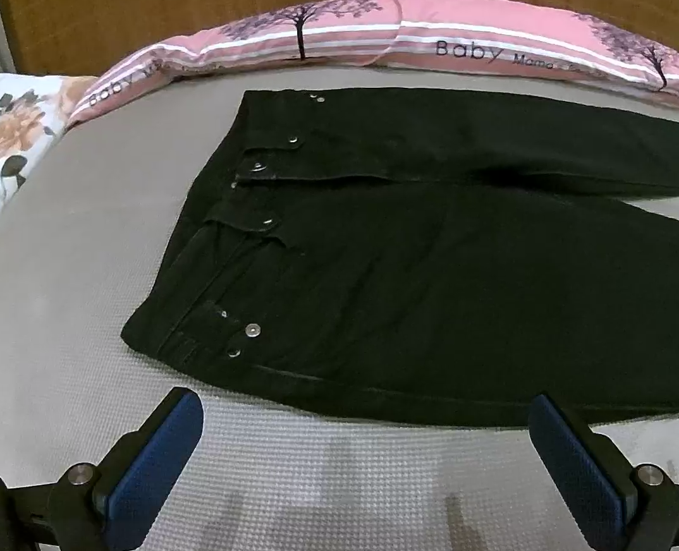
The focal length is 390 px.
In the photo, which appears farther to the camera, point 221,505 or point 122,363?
point 122,363

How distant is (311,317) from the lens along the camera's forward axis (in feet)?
0.795

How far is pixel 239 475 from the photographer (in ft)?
0.627

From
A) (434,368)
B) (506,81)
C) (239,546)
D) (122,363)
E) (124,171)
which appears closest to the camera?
(239,546)

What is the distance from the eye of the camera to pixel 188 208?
32.5 centimetres

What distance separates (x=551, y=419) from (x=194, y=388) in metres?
0.209

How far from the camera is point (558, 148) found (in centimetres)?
35.3

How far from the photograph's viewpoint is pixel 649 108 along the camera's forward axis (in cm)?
44.9

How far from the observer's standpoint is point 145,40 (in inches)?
26.07

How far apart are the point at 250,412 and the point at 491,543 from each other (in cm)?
15.4

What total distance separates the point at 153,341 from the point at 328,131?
259 mm

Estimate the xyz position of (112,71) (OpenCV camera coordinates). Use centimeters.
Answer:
(-38.9, -34.2, 51.2)

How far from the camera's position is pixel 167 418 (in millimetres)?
90

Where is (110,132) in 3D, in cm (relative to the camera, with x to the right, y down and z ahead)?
(-34.4, -21.2, 48.1)

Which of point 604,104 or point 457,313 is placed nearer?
point 457,313

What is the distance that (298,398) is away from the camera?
0.688ft

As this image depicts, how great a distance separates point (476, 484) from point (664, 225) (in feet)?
1.011

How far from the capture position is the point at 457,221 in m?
0.287

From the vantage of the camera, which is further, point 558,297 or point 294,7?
point 294,7

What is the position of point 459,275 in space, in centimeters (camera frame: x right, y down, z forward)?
(8.2, 0.0, 25.8)

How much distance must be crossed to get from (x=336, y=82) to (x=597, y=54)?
410 mm

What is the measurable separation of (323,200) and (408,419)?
183mm

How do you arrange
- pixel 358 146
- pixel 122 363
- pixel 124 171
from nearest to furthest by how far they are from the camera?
pixel 122 363, pixel 358 146, pixel 124 171
